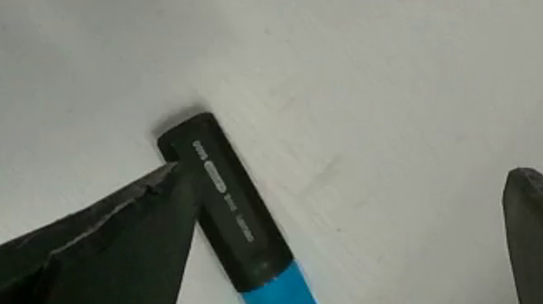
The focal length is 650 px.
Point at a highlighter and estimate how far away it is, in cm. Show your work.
Location: (238, 233)
Endpoints: (211, 245), (269, 212)
Span in pixels = sqrt((269 - 211)^2 + (245 - 212)^2) = 67 px
True span: about 2.6 cm
Depth = focal length * true span / span in pixels = 650 * 2.6 / 67 = 25.2 cm
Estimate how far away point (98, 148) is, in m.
0.23
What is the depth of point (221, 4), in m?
0.24
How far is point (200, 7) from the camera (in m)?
0.24
